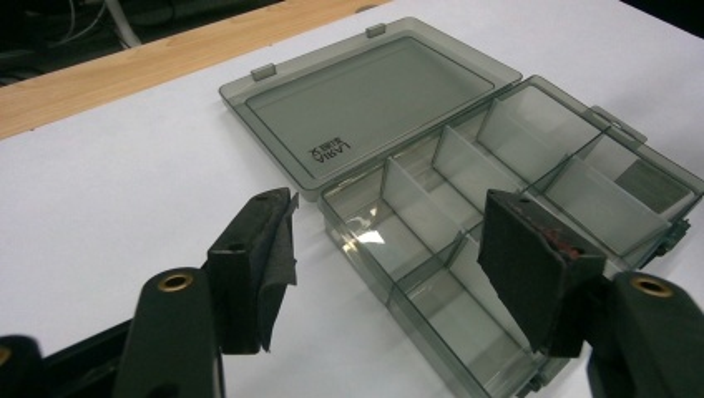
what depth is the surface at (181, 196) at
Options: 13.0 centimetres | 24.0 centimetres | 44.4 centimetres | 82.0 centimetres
24.0 centimetres
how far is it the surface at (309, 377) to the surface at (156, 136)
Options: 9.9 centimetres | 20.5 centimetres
20.5 centimetres
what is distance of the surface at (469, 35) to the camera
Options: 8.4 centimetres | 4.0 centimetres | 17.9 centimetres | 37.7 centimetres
37.7 centimetres
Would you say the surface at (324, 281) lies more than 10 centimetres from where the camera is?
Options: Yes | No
Yes
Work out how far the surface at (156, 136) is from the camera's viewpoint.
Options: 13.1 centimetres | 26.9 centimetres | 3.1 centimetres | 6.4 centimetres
26.9 centimetres
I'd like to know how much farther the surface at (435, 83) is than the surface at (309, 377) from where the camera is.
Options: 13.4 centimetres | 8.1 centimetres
13.4 centimetres
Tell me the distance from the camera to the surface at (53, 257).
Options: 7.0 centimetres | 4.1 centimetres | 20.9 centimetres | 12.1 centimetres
20.9 centimetres
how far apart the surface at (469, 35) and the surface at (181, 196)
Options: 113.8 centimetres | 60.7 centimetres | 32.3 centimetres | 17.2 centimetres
32.3 centimetres
